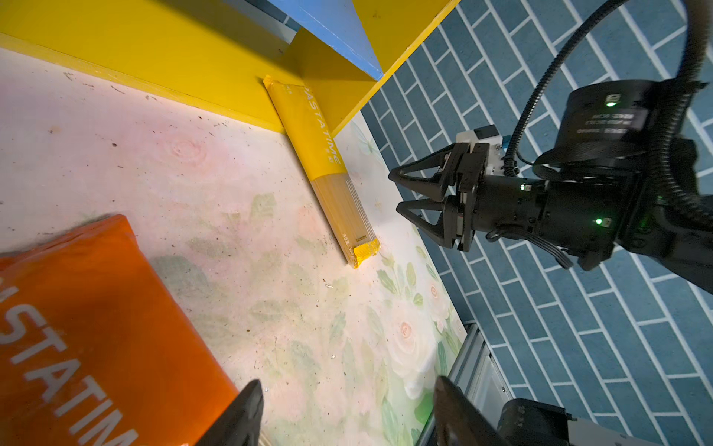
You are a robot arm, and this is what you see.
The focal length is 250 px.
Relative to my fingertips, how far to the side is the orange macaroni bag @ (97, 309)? Probably 14.1 centimeters left.
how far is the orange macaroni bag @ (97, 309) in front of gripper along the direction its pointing About 5.2 centimeters.
